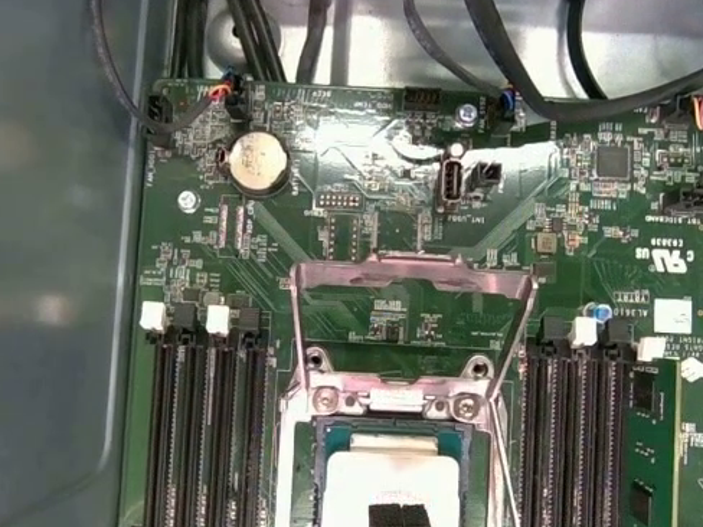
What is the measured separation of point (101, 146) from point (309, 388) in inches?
3.90

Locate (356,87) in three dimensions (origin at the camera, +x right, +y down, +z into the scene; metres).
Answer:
(0.002, -0.061, 0.203)

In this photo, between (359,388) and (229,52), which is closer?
(359,388)

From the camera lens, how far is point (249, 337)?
18.2 cm

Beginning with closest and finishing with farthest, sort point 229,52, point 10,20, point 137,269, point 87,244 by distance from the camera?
1. point 10,20
2. point 87,244
3. point 137,269
4. point 229,52

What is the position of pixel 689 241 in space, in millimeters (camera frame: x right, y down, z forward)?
(117, -8, 195)

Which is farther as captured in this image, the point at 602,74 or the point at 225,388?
the point at 602,74

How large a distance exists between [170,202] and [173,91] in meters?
0.04

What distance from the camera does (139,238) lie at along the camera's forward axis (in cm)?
19.9

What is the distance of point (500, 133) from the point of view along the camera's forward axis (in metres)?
0.20

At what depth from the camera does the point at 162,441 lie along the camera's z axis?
0.610ft

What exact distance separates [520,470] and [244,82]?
0.16m

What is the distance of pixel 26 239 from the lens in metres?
0.14

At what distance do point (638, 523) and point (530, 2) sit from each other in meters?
0.19

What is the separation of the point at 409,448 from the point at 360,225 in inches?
3.00

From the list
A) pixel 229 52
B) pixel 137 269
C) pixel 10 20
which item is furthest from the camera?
pixel 229 52

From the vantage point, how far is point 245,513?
0.608ft

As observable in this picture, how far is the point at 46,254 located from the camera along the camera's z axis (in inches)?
5.85

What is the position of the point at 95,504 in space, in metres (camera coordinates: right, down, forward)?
(-0.081, 0.076, 0.177)

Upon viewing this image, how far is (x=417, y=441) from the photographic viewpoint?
0.599ft

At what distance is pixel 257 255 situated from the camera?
19.7 centimetres

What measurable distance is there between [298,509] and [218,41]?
0.17m
